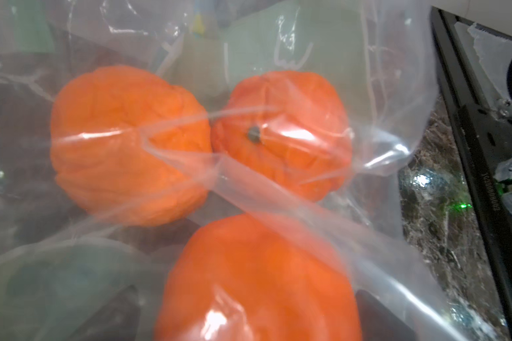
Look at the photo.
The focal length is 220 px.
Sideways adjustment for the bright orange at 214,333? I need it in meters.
0.009 left

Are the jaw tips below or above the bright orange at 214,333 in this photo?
above

